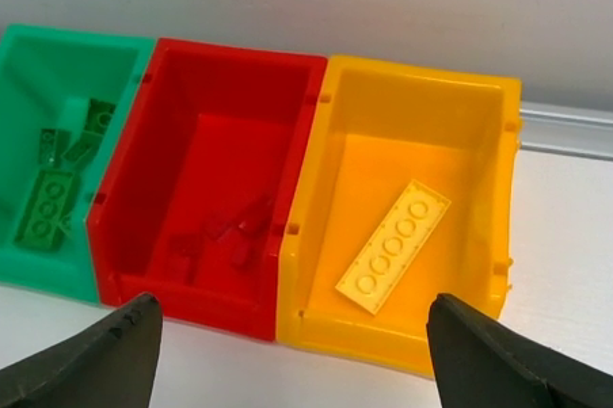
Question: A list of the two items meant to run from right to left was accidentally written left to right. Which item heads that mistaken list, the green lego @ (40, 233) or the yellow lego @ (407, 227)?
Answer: The green lego

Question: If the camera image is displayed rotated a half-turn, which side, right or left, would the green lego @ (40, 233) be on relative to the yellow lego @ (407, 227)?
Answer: Right

